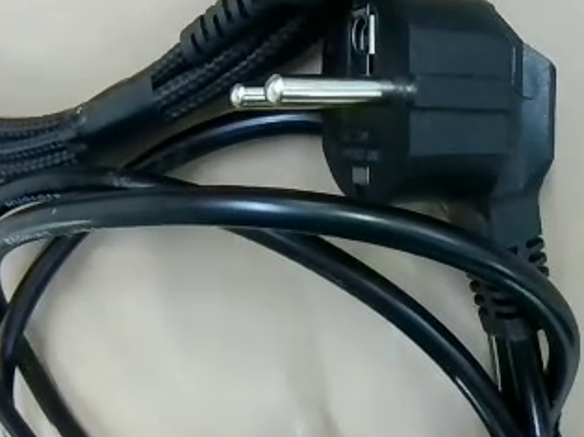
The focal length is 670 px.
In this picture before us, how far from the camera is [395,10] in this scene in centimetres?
10.1

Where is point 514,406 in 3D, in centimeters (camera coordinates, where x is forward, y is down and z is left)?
(12.9, 3.8, -4.5)

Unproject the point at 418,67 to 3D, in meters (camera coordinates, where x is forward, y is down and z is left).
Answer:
(0.098, -0.023, -0.019)

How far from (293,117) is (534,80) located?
0.160 ft

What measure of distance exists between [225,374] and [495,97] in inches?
3.97

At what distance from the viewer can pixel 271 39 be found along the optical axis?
12.2 centimetres

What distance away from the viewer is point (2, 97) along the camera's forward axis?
16.1cm

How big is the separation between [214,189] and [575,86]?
0.07 m

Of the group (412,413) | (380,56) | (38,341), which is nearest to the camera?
(380,56)

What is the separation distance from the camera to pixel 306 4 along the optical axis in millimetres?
112

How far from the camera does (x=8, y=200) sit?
0.14 meters

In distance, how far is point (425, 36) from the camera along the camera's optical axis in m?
0.10

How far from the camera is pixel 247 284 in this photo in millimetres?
158

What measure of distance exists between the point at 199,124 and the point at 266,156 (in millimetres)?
17

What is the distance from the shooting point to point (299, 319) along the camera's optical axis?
0.515 feet

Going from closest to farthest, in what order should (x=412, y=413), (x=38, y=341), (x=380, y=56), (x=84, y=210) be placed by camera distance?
(x=380, y=56) → (x=84, y=210) → (x=412, y=413) → (x=38, y=341)

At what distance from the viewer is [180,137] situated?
0.14 metres

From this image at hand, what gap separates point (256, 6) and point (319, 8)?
0.01m

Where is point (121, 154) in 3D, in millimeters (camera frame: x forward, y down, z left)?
(142, -14, 37)

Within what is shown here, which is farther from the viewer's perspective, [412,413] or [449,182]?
[412,413]

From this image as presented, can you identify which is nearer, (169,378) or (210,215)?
(210,215)

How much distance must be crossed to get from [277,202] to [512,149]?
40mm

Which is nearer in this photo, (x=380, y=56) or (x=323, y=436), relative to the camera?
(x=380, y=56)
